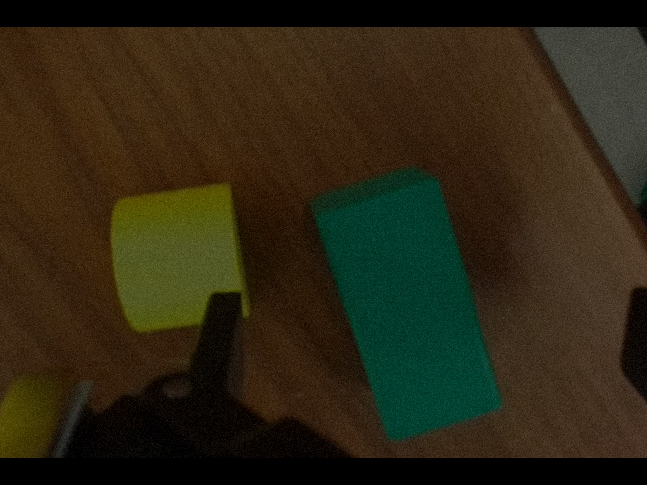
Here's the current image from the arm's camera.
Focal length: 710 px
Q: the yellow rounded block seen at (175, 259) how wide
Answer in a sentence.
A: The breadth of the yellow rounded block seen at (175, 259) is about 3.3 centimetres.
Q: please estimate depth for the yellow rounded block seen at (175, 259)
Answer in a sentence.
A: Relative to the camera, the yellow rounded block seen at (175, 259) sits at a depth of 18.0 centimetres.
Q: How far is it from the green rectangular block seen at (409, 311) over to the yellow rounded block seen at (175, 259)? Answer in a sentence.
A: The real-world distance between the green rectangular block seen at (409, 311) and the yellow rounded block seen at (175, 259) is approximately 6.1 centimetres.
